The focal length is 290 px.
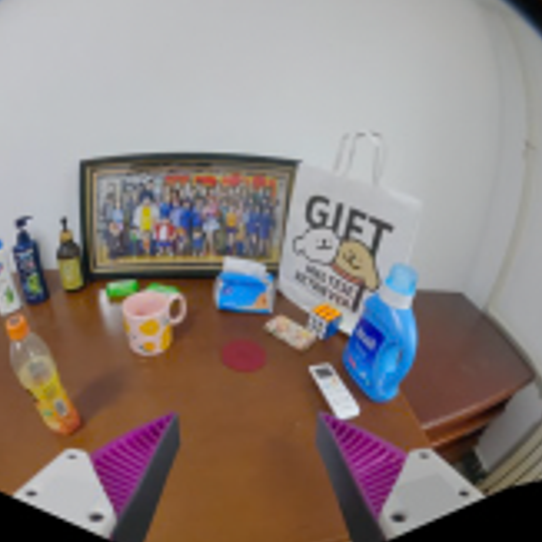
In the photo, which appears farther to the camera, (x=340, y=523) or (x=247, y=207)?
(x=247, y=207)

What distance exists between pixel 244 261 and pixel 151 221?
293mm

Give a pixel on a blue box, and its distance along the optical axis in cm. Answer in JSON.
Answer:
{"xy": [244, 284], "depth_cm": 69.5}

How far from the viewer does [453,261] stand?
1.131 meters

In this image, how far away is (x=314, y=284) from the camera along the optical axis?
0.712 metres

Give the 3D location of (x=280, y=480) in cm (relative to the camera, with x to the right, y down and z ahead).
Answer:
(1.9, 29.1, 33.1)

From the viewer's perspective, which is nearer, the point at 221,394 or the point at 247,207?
the point at 221,394

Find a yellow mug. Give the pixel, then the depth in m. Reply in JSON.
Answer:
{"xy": [154, 320], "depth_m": 0.496}

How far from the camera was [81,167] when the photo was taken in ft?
2.043

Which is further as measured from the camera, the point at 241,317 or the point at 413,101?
the point at 413,101

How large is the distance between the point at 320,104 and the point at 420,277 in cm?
79.5

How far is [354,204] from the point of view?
590 mm

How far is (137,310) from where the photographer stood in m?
0.551

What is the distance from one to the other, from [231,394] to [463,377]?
67.2 cm

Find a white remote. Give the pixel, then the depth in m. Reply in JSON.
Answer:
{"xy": [334, 387], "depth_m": 0.496}

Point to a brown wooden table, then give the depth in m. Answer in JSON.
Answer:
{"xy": [227, 437], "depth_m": 0.390}

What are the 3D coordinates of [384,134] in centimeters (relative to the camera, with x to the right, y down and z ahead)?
(37.8, -46.2, 83.6)

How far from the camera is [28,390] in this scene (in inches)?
10.30

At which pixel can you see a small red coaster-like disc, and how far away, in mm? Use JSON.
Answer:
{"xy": [244, 357], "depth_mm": 561}

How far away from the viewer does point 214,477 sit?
0.322 meters

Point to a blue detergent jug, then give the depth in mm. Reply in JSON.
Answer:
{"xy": [384, 334], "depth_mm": 472}

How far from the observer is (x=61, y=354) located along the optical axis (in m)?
0.472

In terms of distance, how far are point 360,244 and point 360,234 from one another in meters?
0.022
